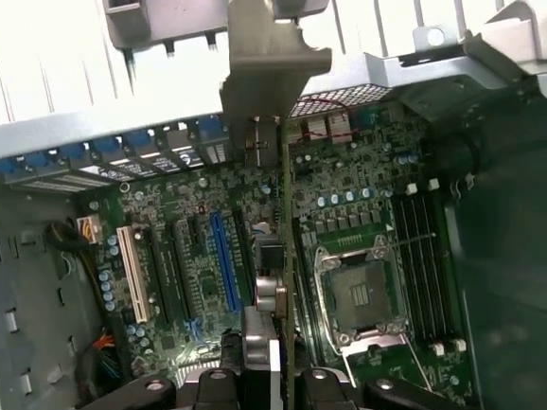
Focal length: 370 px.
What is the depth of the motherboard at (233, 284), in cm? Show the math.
True size ≈ 31.8 cm
Edge pixels: (105, 306), (448, 249)
Size in pixels = √((448 - 105)² + (306 - 249)²) = 348 px
Depth = focal length × true size / size in pixels = 370 × 31.8 / 348 = 33.8 cm
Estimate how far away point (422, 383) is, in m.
0.347
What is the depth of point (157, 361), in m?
0.343
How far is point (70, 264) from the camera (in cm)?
29.2
